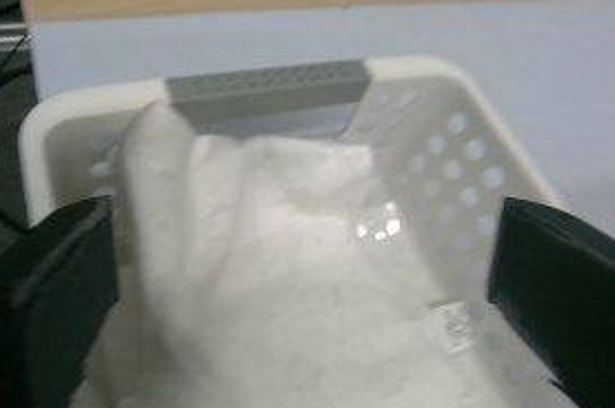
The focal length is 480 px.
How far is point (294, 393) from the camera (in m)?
0.164
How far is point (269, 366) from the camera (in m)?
0.164
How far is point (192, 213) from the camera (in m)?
0.149
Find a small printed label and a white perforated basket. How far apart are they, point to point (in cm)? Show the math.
Small printed label: pixel (449, 313), depth ≈ 21.6 cm
White perforated basket: pixel (405, 105), depth ≈ 21.2 cm
Offset in the image plane ≈ 9.5 cm
Depth offset = 21.6 - 21.2 = 0.4 cm
Distance = √(offset in the image plane² + depth offset²) = √(9.5² + 0.4²) = 9.5 cm
